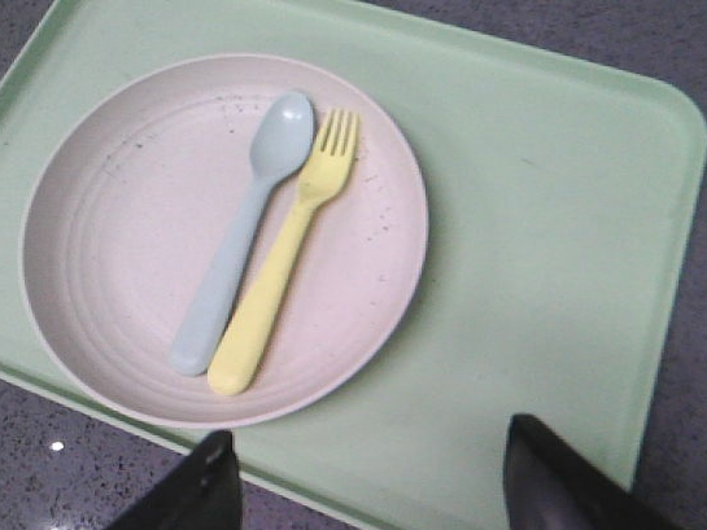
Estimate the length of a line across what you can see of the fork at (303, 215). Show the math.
Actual size: about 15.9 cm
Edges: (221, 393), (352, 113)
Size in pixels = sqrt((352 - 221)^2 + (393 - 113)^2) = 309 px
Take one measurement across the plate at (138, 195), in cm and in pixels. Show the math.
Actual size: about 19.3 cm
Edges: (21, 241), (426, 241)
Size in pixels = 426 - 21 = 405 px
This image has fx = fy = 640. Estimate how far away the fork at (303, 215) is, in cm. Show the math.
Distance = focal length * actual size / size in pixels = 640 * 15.9 / 309 = 32.9 cm
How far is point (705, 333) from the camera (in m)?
0.31
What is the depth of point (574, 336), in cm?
30.6
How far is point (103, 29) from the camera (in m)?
0.38
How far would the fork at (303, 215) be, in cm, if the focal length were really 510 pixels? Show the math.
Distance = focal length * actual size / size in pixels = 510 * 15.9 / 309 = 26.2 cm
